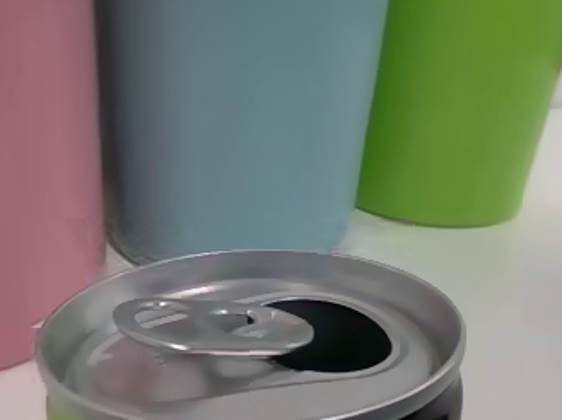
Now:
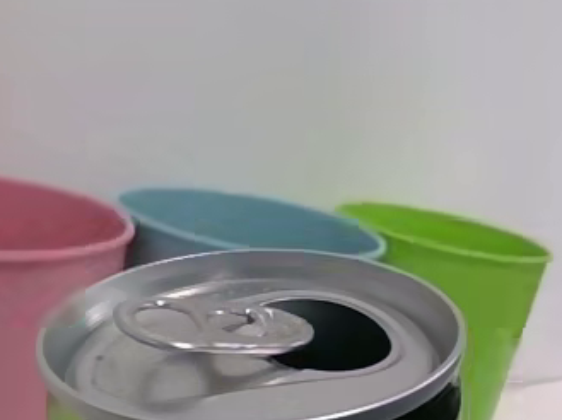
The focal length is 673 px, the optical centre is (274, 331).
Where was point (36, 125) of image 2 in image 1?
out of view
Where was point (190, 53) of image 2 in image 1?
out of view
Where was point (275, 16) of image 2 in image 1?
out of view
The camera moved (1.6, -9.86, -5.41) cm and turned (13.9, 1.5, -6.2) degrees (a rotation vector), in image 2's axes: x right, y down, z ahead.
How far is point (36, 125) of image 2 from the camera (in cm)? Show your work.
Match in image 1: out of view, so can't triangulate
Depth ≈ 40.7 cm
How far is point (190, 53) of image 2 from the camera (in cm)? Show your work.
Match in image 1: out of view, so can't triangulate
Depth ≈ 43.9 cm
